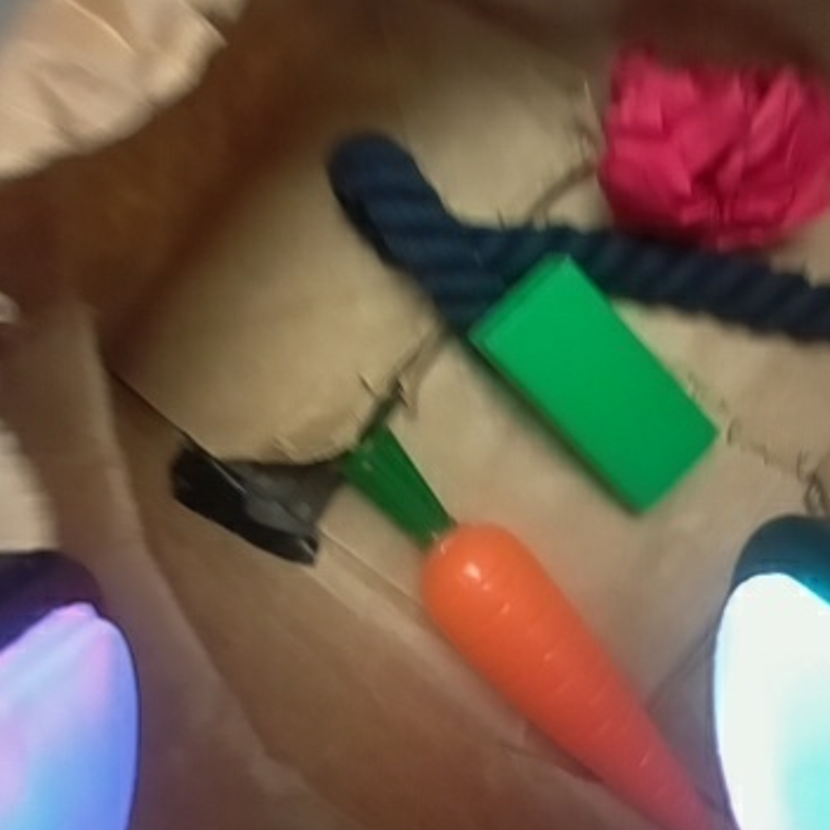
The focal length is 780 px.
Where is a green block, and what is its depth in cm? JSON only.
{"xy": [590, 380], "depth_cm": 18.2}
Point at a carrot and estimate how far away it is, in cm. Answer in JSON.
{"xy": [552, 656], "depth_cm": 18.0}
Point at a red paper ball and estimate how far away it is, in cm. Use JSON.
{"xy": [720, 145], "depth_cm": 17.4}
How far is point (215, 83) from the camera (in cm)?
23.3
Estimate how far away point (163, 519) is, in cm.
19.9
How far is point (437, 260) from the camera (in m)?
0.19
